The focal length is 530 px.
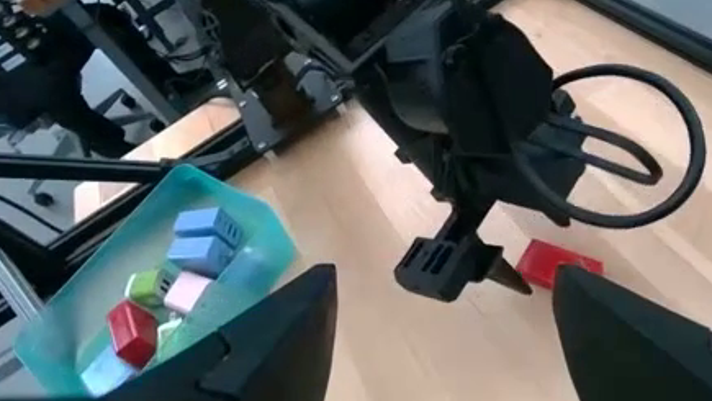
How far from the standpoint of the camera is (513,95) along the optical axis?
0.253m

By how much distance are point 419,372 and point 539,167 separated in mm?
218

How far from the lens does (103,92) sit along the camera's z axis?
8.238ft

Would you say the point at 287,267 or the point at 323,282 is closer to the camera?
the point at 323,282

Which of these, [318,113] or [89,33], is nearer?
[318,113]

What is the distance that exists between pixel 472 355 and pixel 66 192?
2.447 m

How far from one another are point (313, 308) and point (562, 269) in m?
0.050

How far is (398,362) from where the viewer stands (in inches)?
17.58

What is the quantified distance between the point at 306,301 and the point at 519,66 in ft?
0.673

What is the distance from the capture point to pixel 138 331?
1.756 ft

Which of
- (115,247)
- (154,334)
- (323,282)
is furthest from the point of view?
(115,247)

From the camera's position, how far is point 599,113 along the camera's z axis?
1.675 ft

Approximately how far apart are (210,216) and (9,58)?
1.608 meters

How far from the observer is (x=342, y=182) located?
1.983ft

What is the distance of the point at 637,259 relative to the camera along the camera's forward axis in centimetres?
40.9

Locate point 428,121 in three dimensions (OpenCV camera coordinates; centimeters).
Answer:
(3.7, -4.0, 27.1)

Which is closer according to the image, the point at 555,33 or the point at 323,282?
the point at 323,282

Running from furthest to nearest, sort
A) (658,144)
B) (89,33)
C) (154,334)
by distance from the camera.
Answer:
1. (89,33)
2. (154,334)
3. (658,144)

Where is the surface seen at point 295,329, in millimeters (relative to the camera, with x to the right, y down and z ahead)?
(-9, 19, 78)

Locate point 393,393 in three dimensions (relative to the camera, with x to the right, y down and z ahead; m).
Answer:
(0.031, 0.157, 0.432)

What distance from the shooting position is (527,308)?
16.75 inches

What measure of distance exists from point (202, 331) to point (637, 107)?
46.9 centimetres

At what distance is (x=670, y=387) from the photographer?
0.214 ft
